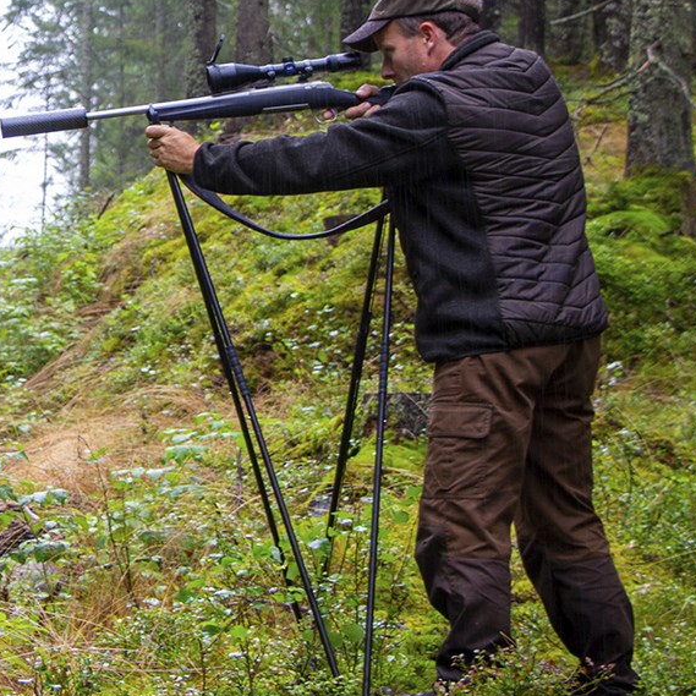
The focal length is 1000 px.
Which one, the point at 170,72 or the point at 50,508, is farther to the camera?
the point at 170,72

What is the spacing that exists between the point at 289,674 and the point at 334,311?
16.2 ft

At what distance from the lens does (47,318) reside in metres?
10.3

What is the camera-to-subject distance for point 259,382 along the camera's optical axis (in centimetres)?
788

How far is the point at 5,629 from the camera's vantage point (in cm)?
387

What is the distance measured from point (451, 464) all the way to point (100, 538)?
1.93 m

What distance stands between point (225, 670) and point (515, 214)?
184 centimetres

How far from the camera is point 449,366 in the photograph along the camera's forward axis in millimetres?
3176

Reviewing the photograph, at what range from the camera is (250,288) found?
9240mm

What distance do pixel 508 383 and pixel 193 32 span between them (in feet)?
48.2

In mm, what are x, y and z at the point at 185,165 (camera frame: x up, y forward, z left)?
(588, 3205, 525)

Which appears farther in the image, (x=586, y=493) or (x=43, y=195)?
(x=43, y=195)

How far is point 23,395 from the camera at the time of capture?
8.46 metres

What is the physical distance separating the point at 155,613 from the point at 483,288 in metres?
1.86

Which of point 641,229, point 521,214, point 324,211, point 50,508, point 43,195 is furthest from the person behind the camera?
point 43,195

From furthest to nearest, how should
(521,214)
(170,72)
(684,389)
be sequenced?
1. (170,72)
2. (684,389)
3. (521,214)

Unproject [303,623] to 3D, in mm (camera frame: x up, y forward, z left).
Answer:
(-960, 3473, 154)

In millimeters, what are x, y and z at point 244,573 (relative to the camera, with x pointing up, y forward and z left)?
(-876, 3871, 405)

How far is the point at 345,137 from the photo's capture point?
3061 millimetres

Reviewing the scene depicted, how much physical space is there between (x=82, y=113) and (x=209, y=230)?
828cm

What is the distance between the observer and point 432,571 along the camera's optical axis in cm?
314

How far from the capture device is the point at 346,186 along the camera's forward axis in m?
3.12
